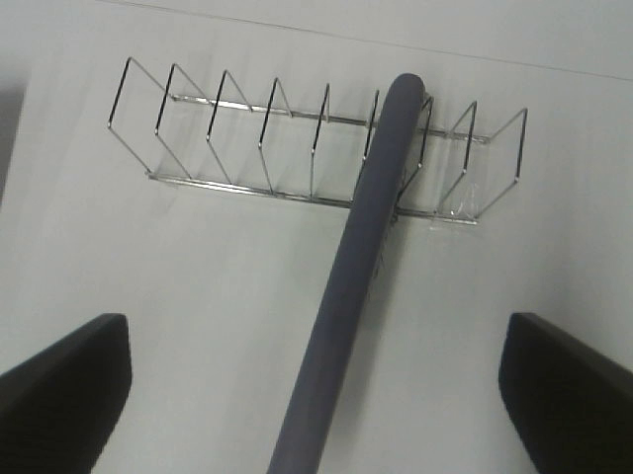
- Given the gripper's current pointing direction, how far ahead of the fingertips is the grey brush handle?
[A] 12.6 cm
[B] 17.8 cm
- [A] 12.6 cm
- To point the jaws dead-on at the grey brush handle, how much should they move horizontally and vertically in the tool frame?
[A] 0.6 cm left, then 15.2 cm up
[B] 0.6 cm left, then 15.2 cm down
- [B] 0.6 cm left, then 15.2 cm down
